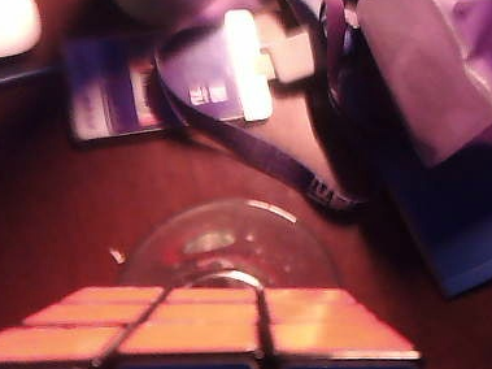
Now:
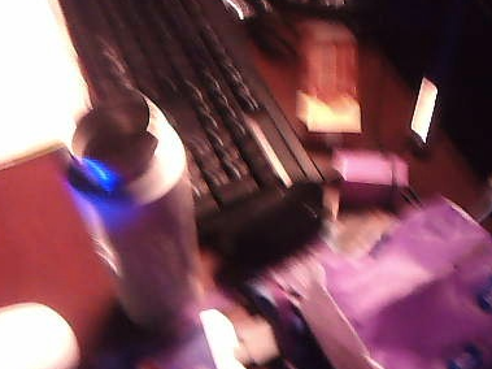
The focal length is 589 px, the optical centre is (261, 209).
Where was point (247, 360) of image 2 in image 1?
[269, 74]
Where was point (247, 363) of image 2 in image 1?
[269, 77]
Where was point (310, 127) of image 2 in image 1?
out of view
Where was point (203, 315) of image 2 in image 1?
[218, 11]
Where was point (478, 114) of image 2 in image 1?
out of view
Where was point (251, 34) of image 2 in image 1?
out of view
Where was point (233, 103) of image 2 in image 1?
out of view
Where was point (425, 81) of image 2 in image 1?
out of view
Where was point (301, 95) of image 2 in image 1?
out of view
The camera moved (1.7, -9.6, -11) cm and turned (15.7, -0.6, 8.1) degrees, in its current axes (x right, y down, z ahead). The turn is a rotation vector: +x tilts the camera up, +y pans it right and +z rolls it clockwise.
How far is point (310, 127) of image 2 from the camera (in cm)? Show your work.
Match in image 1: out of view, so can't triangulate
Depth: about 55.4 cm
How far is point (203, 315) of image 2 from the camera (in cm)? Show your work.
Match in image 1: (218, 11)
Lens distortion: small
Corrected for the turn = (218, 11) rotated by (-15.7, 0.6, -8.1) degrees = (211, 186)
Parallax in y = 186 - 315 = -129 px
Pixels from centre = 186 - 209 = -23 px
Depth = (focal length * move down - pixels from centre * move ahead) / parallax = (589 * (-9.6) - (-23) * (-11)) / (-129) = (-5654.4 - 253) / (-129) = -5907.4 / (-129) = 45.8 cm
